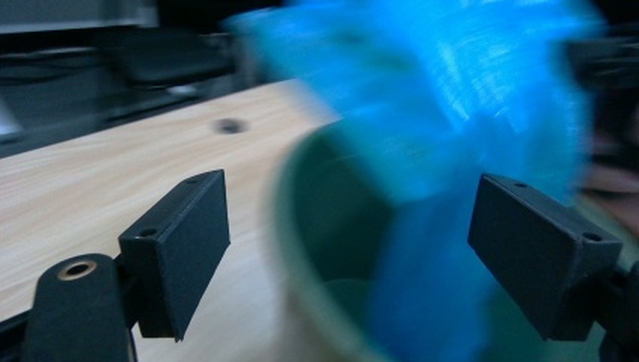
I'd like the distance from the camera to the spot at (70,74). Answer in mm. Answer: About 1670 mm.
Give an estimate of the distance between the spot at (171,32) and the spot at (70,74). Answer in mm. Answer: About 861 mm.
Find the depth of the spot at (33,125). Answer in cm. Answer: About 133.5 cm.
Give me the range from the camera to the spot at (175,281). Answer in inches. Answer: About 2.8 in.
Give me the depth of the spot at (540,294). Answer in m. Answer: About 0.071 m.
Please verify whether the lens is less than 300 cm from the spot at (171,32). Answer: Yes.
